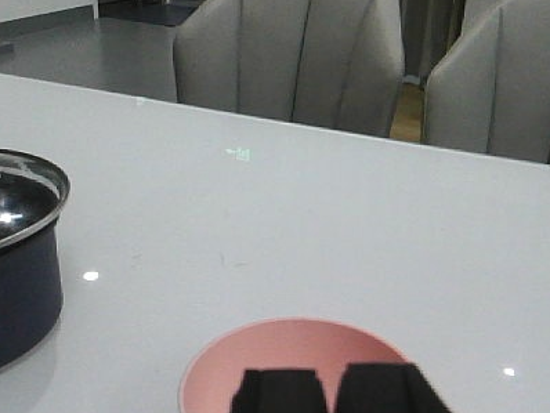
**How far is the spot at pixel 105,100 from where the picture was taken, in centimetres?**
The depth is 103.6 centimetres.

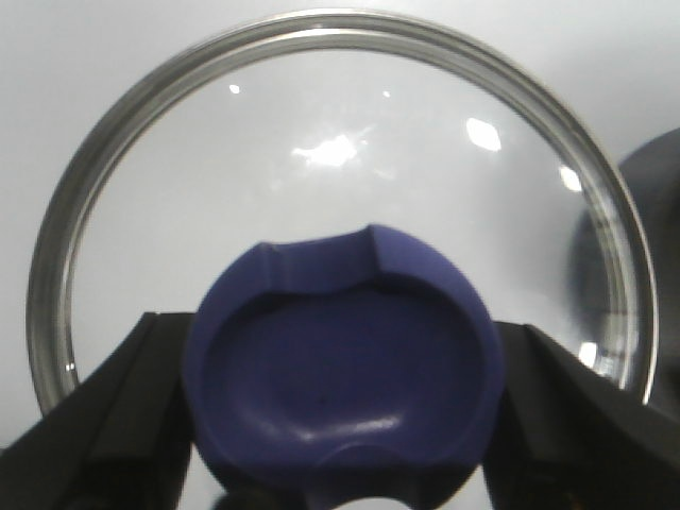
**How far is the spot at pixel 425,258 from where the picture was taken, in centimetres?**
The depth is 8.5 centimetres.

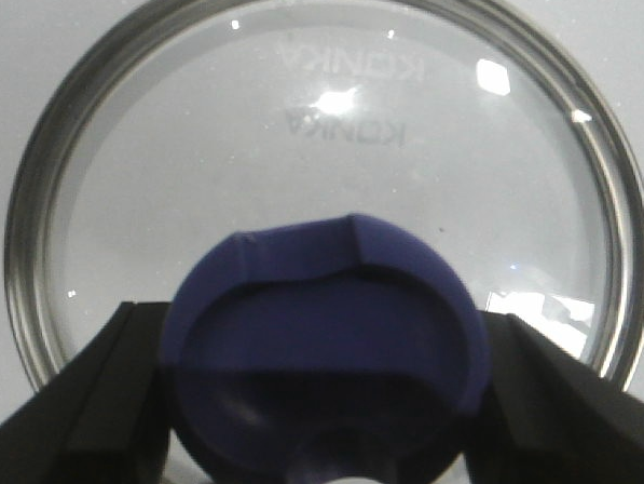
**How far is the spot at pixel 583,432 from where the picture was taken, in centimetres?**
The depth is 8.1 centimetres.

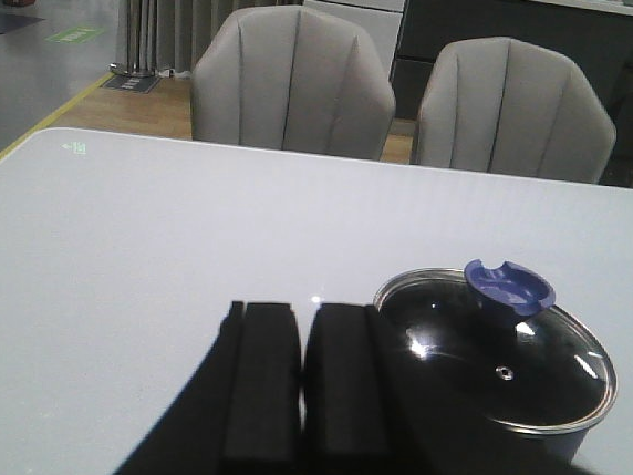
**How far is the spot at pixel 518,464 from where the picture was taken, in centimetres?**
The depth is 7.2 centimetres.

